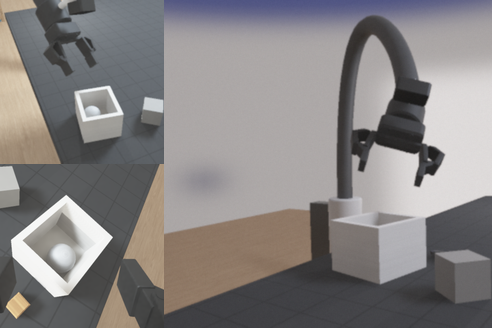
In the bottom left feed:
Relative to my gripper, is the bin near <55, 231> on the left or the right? left
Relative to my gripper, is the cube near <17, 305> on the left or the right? left
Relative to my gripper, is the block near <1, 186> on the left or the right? left
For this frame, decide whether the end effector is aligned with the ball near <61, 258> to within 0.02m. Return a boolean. False
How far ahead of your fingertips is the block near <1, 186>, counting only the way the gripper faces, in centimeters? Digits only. 12.9
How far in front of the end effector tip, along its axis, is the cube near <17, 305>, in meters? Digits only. 0.040
